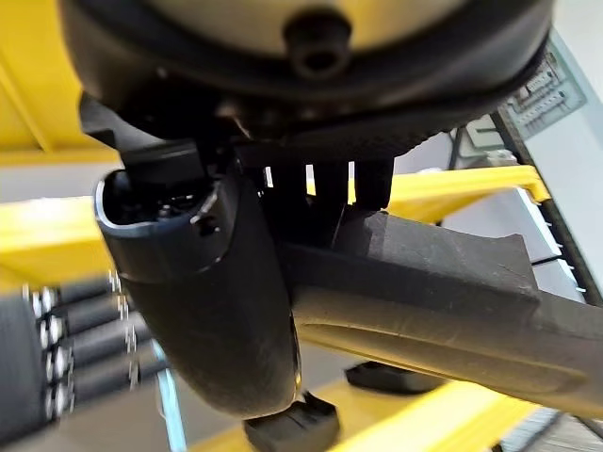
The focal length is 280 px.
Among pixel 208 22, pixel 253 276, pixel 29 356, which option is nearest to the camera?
pixel 208 22

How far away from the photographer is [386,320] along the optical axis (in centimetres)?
8.8

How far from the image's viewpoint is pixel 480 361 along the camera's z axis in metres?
0.102

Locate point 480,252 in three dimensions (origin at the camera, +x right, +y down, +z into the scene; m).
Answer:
(0.062, 0.007, 0.099)

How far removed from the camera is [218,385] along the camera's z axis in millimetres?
79

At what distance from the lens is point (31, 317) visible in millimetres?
174

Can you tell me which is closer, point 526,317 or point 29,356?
point 526,317

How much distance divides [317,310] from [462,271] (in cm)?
4.6

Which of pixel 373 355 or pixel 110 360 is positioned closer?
pixel 373 355

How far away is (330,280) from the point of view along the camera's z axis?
3.34 inches

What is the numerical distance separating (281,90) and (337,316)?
66 millimetres

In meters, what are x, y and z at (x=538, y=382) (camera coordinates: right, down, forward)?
(0.090, 0.057, 0.107)

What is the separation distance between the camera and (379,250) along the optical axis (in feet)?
0.293

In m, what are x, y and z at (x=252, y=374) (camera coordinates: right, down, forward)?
(-0.014, 0.039, 0.079)

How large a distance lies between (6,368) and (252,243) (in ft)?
0.637

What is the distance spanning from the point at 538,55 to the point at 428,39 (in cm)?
2.5

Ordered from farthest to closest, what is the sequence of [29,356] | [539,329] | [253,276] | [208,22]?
[29,356]
[539,329]
[253,276]
[208,22]

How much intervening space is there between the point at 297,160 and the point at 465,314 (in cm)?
6.9

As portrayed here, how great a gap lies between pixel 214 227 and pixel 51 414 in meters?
0.195

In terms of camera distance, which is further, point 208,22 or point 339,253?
point 339,253

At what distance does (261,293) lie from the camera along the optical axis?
0.070 m

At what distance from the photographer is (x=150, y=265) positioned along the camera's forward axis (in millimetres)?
57

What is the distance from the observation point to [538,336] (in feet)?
0.304
